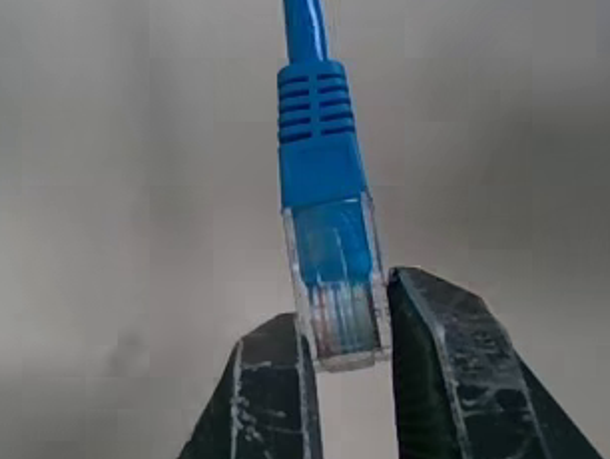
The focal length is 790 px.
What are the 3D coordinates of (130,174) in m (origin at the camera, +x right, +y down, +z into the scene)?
(-0.033, -0.010, 0.150)

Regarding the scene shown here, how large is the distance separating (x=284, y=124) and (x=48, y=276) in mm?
55

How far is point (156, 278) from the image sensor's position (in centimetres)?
13.9

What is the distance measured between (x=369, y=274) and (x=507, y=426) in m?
0.033

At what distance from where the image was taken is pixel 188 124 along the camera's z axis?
6.25 inches

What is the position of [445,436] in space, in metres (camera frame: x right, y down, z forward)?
(0.012, 0.018, 0.067)

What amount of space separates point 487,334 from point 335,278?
22 mm

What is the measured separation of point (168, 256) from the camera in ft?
0.466

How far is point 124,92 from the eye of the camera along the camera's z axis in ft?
0.525

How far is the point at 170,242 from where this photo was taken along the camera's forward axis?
14.4cm

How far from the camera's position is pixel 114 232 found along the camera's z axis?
0.143 meters

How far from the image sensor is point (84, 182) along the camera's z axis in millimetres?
147

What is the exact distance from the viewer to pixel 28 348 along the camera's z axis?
127 mm

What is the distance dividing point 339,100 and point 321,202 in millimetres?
16

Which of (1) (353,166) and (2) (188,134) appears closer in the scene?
(1) (353,166)

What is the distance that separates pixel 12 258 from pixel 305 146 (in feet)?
0.203

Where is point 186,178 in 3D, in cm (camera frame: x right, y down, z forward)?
(-2.3, -1.0, 15.2)

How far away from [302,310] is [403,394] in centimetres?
1.6

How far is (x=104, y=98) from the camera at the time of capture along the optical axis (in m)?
0.158
